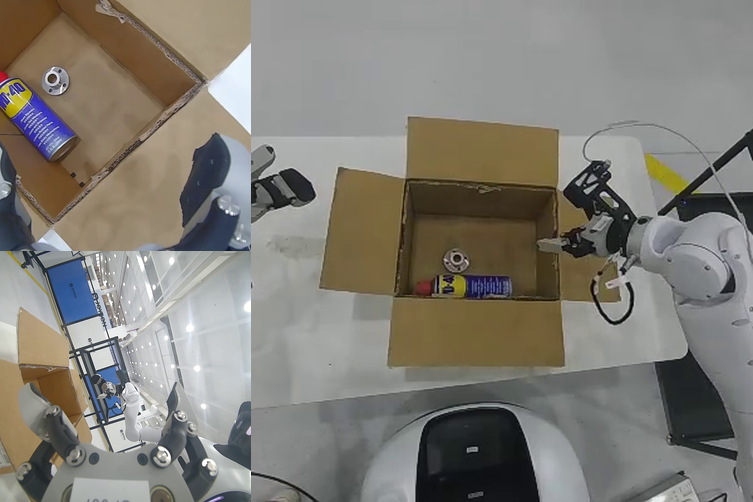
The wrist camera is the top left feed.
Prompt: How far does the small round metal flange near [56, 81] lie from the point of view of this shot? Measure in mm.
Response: 381 mm

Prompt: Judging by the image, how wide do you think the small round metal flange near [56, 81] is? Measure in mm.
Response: 57 mm

